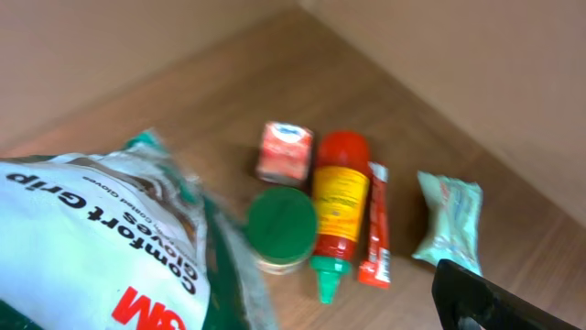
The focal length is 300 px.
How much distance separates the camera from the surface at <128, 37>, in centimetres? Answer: Roughly 37.0 cm.
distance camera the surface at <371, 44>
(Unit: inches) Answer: Maybe 19.0 in.
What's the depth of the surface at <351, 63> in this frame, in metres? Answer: It's about 0.482 m away.
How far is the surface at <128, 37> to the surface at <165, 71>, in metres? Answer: Roughly 0.075 m in a straight line.
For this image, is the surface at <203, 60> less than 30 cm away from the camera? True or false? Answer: false
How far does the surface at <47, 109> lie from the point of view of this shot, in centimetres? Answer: About 36.7 cm.
